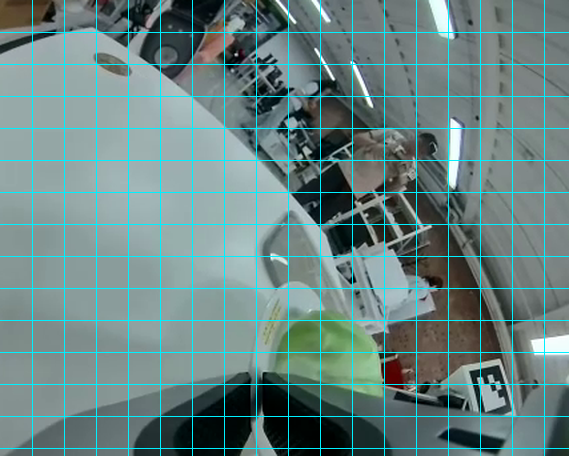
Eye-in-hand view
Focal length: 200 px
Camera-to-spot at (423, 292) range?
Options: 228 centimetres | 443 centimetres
228 centimetres
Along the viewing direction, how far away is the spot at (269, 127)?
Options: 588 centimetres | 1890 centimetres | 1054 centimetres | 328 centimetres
328 centimetres
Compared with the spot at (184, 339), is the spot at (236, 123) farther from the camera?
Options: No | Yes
Yes
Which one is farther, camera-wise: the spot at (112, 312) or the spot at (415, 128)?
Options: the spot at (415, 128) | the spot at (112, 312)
the spot at (415, 128)
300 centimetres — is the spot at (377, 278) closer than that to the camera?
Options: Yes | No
Yes
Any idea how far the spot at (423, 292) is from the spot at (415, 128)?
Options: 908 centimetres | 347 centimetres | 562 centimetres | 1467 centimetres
347 centimetres
